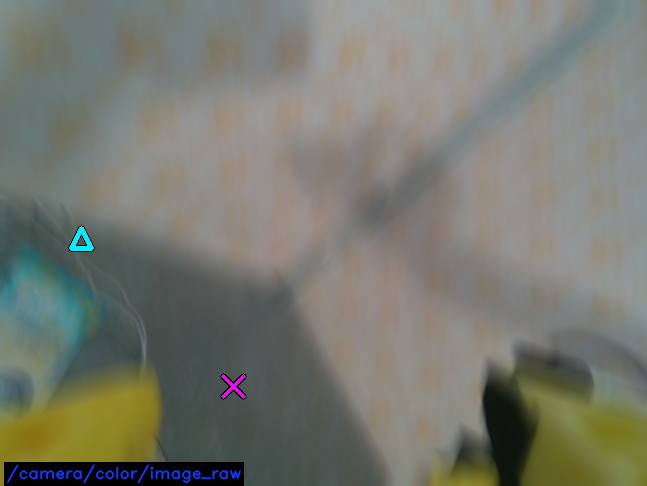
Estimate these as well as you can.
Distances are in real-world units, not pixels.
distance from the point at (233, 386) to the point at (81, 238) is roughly 0.270 meters
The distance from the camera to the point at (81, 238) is 0.490 meters.
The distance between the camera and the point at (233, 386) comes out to 0.529 meters.
